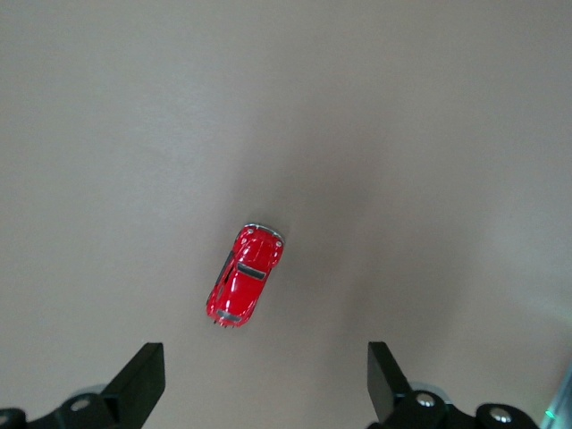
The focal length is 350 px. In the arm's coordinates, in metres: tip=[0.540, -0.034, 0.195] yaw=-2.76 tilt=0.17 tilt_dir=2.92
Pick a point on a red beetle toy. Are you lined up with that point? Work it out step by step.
Red beetle toy: pixel (247, 275)
Spot straight below the gripper: (252, 248)
Gap right in the picture: about -0.006 m
Gap up in the picture: about -0.026 m
Picture right, in the arm's axes = (cos(yaw), sin(yaw)) = (cos(-2.76), sin(-2.76)) = (-0.928, -0.372)
Picture up, in the arm's axes = (-sin(yaw), cos(yaw)) = (0.372, -0.928)
Move = gap right * picture right + gap up * picture up = -0.006 * (-0.928, -0.372) + (-0.026) * (0.372, -0.928) = (-0.004, 0.026) m
New position = tip + move = (0.540, -0.034) + (-0.004, 0.026) = (0.536, -0.008) m
Length of the move = sqrt((-0.004)^2 + 0.026^2) = 0.026 m
Lined up (within 0.02 m)? 0.026 >= 0.02, so no
